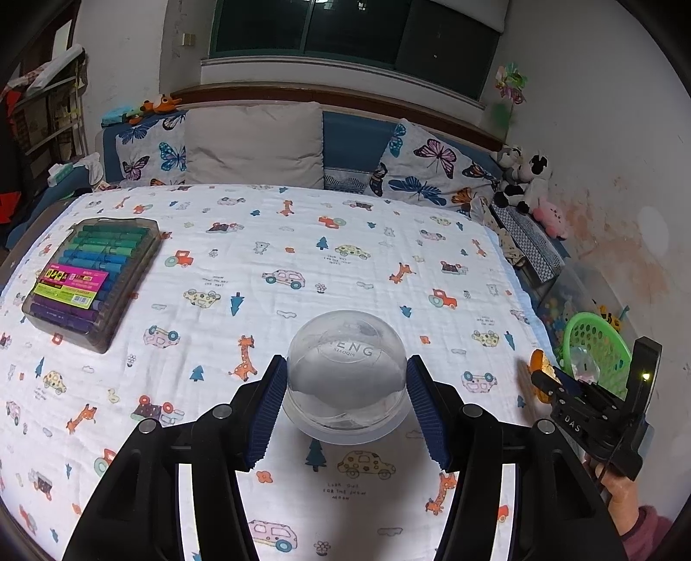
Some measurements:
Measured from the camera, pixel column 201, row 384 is 220 mm away.
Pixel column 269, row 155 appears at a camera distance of 910 mm.
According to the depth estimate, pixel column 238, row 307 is 288 mm from the camera.
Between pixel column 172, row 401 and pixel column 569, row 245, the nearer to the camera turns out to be pixel column 172, row 401.
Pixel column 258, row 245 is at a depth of 360 mm.
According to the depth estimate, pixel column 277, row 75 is 1271 mm from the camera.
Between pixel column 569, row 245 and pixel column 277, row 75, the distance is 1966 mm.
